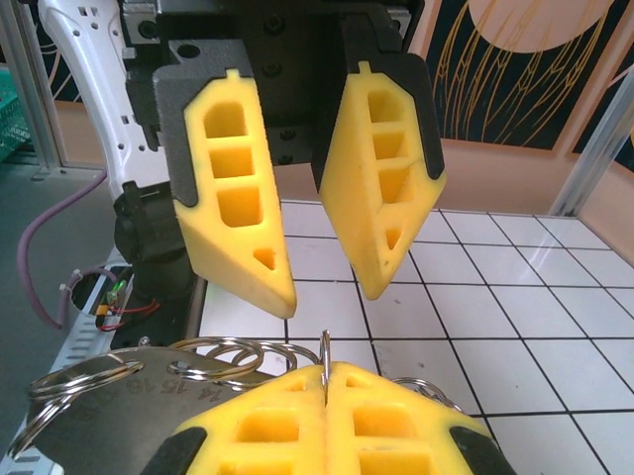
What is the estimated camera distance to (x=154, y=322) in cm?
43.5

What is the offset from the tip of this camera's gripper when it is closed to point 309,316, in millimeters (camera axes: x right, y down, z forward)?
(-11, 57, 387)

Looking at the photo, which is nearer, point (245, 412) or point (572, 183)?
point (245, 412)

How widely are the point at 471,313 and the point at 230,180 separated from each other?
0.495 m

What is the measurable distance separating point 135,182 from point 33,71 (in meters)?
0.392

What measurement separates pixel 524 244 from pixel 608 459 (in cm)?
37.2

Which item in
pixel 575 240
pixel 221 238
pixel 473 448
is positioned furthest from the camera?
pixel 575 240

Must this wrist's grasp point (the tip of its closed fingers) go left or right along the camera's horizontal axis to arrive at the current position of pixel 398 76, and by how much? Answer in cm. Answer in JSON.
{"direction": "right", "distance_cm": 2.3}

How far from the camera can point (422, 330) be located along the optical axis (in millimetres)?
487

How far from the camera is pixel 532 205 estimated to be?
0.844 meters

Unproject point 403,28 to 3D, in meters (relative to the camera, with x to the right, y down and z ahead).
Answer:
(0.031, -0.076, 0.137)

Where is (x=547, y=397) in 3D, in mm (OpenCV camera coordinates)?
(256, 173, 430)

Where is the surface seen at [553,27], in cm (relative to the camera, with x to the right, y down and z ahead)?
(38.9, -35.3, 63.7)

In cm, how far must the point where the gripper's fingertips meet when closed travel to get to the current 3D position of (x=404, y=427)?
2.7

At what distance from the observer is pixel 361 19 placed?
0.120m

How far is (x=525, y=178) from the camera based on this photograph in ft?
2.634

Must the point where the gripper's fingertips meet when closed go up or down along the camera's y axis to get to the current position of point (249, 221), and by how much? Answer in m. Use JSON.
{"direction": "up", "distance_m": 0.040}

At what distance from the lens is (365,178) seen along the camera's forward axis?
11.1 cm

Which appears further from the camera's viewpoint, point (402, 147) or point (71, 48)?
point (71, 48)

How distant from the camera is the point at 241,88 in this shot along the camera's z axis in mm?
104

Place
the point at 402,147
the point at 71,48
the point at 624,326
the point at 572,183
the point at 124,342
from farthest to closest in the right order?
1. the point at 572,183
2. the point at 624,326
3. the point at 124,342
4. the point at 71,48
5. the point at 402,147

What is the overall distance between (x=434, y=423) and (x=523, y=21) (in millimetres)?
755

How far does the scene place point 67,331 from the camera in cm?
41.8

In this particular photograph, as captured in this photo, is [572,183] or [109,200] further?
[572,183]

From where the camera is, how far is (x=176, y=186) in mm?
95

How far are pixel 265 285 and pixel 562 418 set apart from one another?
0.452m

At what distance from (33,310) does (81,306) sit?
0.161 ft
